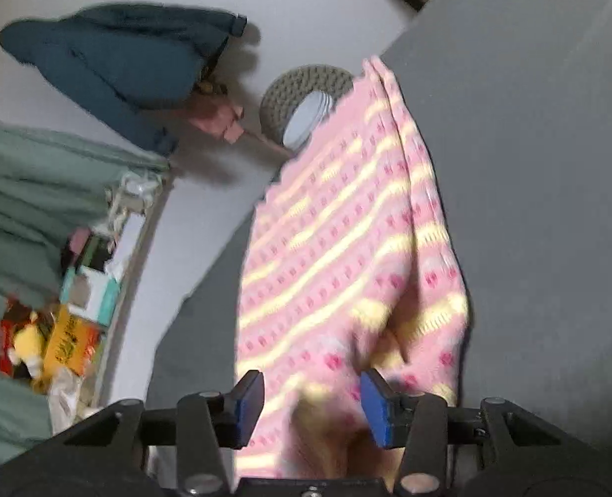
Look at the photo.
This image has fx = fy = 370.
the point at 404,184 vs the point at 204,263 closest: point at 404,184
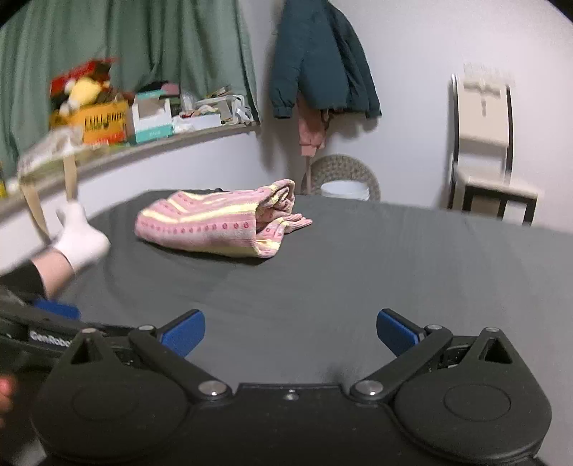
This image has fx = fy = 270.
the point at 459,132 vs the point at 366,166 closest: point at 459,132
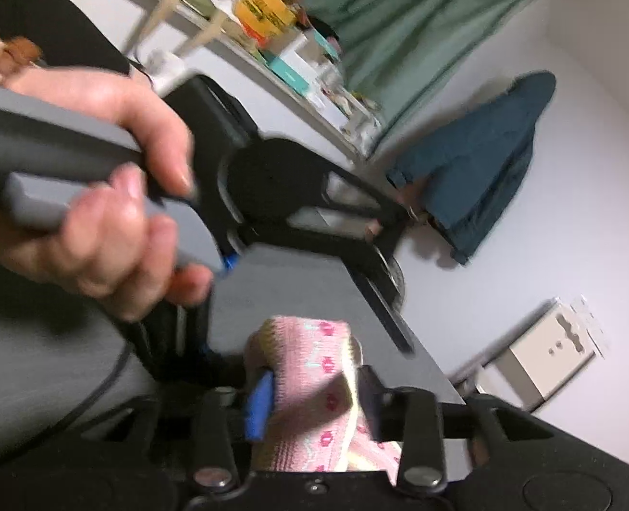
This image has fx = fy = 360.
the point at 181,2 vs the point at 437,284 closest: point at 181,2
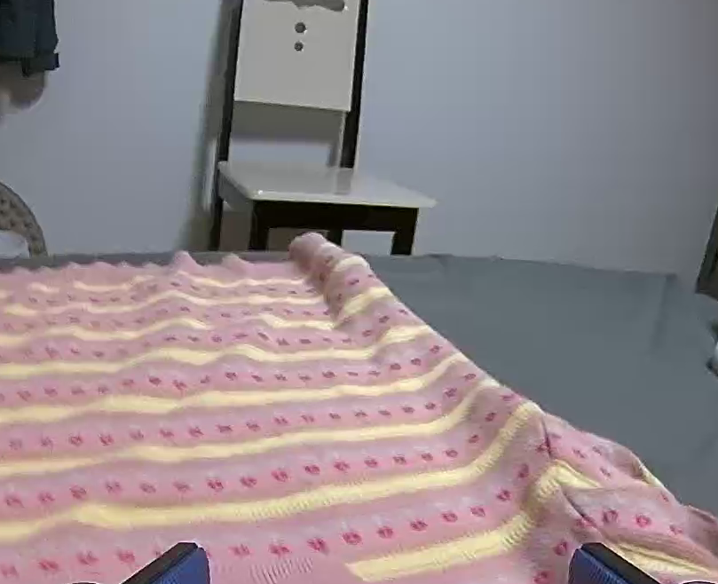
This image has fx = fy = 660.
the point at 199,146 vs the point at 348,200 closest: point at 348,200
